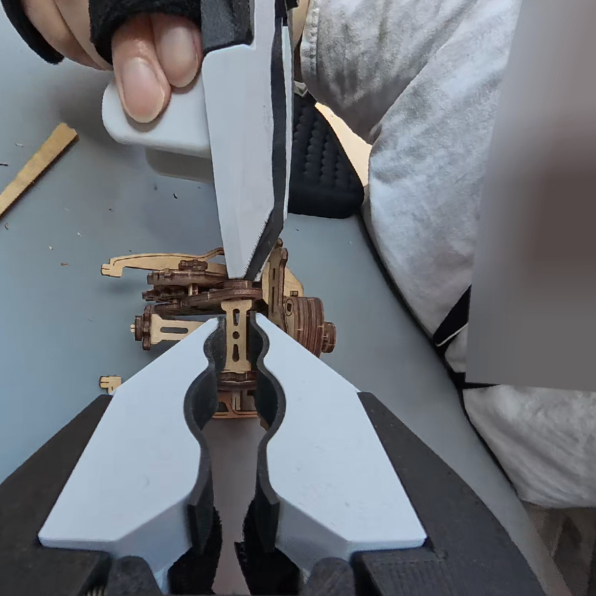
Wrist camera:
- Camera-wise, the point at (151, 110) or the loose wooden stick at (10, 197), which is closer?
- Going with the point at (151, 110).
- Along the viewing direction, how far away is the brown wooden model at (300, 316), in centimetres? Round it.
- 15 centimetres.
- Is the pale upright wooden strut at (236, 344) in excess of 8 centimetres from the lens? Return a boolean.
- True
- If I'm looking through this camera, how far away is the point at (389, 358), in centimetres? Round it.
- Maybe 31 centimetres.
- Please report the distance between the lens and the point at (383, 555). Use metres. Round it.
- The camera is 0.06 metres from the point at (383, 555).
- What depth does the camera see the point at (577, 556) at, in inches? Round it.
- Depth: 74 inches.
